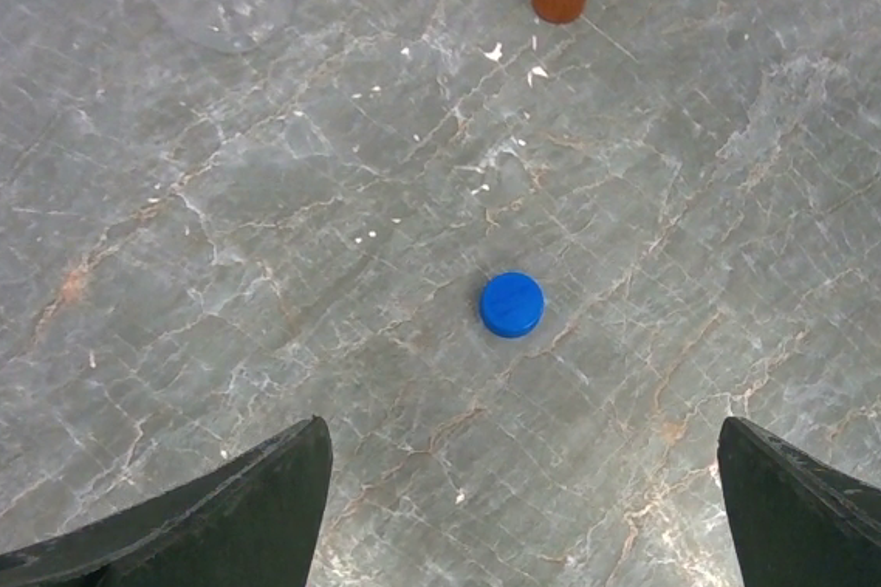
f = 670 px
**To drag the blue cap at (510, 296) away from the bottle at (223, 13), should I pull it rightward in the picture?
(A) no (B) yes**
B

**Counting pixel columns from the left edge, does the blue cap at (510, 296) sit in a higher-numbered column than the bottle at (223, 13)?
(A) no (B) yes**
B

**Using top-left origin pixel coordinates, which of the blue cap at (510, 296) or the bottle at (223, 13) has the maximum vertical coordinate?
(A) the bottle (B) the blue cap**
B

